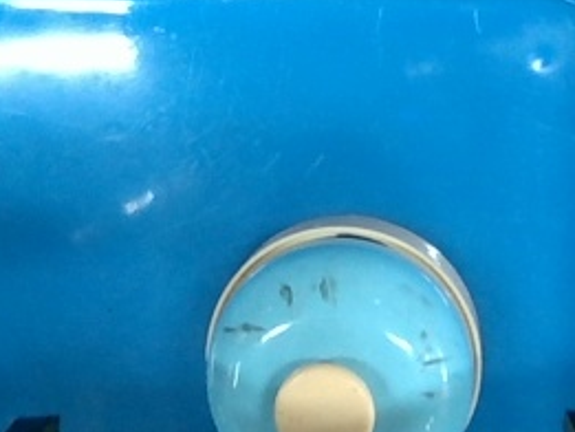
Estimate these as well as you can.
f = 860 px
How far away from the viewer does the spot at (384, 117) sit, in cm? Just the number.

20.3

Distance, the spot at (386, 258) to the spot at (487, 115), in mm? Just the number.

45

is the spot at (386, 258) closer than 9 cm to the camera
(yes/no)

no

